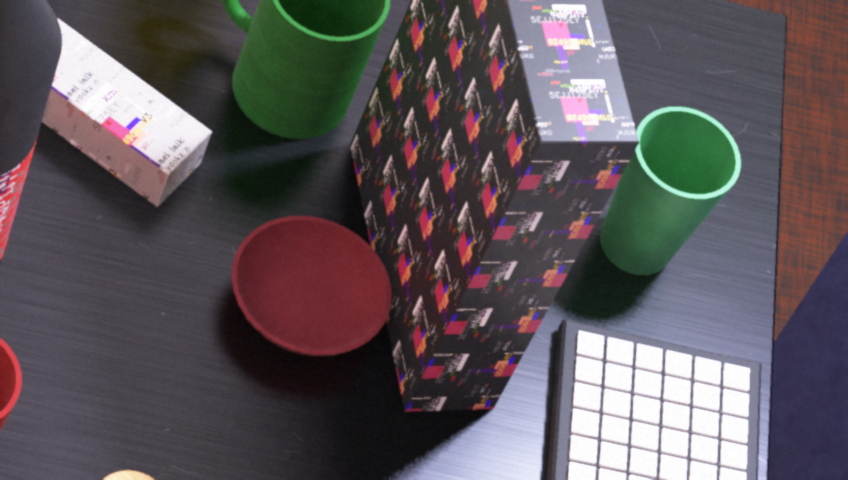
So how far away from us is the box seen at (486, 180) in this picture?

1.84 m

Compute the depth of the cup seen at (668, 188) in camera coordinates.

2.00 m

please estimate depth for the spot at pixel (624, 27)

2.20 m

